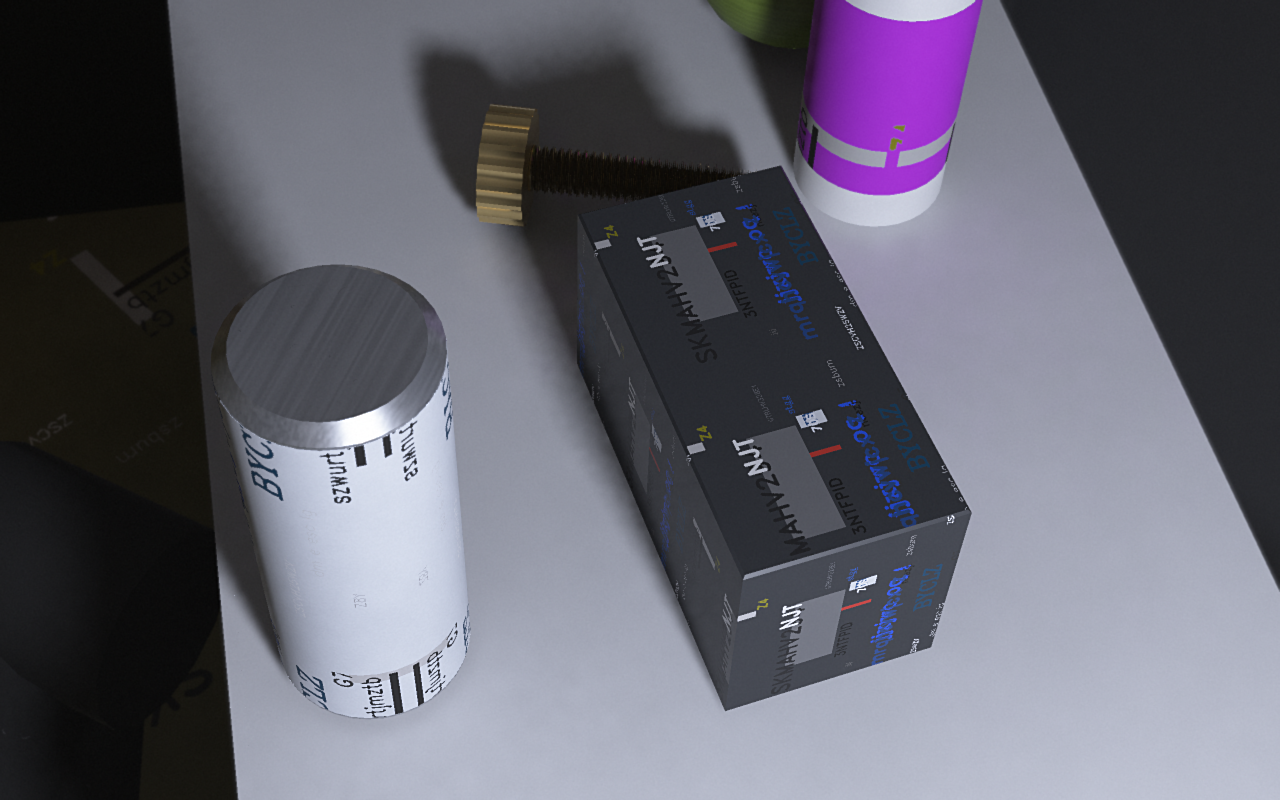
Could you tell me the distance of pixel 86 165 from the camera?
3.832 ft

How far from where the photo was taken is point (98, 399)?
121.6 cm

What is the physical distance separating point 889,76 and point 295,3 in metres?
0.234

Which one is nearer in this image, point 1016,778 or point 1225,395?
point 1016,778

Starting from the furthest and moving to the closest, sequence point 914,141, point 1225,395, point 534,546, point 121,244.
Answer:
point 1225,395
point 121,244
point 914,141
point 534,546

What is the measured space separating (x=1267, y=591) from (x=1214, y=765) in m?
0.061

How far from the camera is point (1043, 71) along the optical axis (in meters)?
2.727

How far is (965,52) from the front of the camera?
58.7 centimetres

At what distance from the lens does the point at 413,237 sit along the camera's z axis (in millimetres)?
626

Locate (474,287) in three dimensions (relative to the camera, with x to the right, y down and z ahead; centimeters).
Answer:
(-5.3, -3.6, 61.4)

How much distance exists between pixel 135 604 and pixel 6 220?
1.966ft

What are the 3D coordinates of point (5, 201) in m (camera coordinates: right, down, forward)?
(-0.393, -0.123, 1.179)

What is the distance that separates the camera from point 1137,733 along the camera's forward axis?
0.524 m

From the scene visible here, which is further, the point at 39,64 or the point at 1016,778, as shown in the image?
the point at 39,64

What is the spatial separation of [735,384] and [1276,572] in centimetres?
187.6

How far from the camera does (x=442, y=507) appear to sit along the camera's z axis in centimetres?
46.0

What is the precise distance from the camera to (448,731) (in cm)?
51.8
